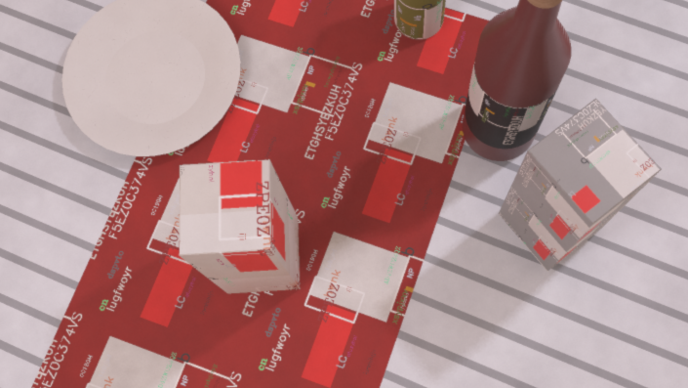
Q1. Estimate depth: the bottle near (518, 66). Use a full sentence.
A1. The camera sees the bottle near (518, 66) at a depth of 0.656 m.

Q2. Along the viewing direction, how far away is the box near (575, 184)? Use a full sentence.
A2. Relative to the camera, the box near (575, 184) sits at a depth of 0.636 m.

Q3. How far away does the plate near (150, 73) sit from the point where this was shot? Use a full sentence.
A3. From where the picture was taken, the plate near (150, 73) is about 0.900 m away.

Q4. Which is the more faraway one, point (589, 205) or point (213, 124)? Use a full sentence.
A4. Of point (589, 205) and point (213, 124), the camera is farther from point (213, 124).

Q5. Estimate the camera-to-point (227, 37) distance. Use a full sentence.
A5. Relative to the camera, point (227, 37) sits at a depth of 0.890 m.

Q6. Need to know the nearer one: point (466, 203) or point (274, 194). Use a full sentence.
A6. In the depth comparison of point (466, 203) and point (274, 194), the closer one is point (274, 194).

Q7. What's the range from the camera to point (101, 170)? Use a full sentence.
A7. In camera coordinates, point (101, 170) has a depth of 0.879 m.

